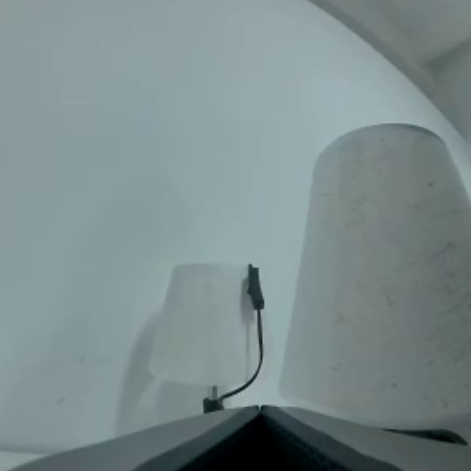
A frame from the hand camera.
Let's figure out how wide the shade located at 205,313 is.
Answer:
11.8 cm
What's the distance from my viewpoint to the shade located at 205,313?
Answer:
33.3 cm
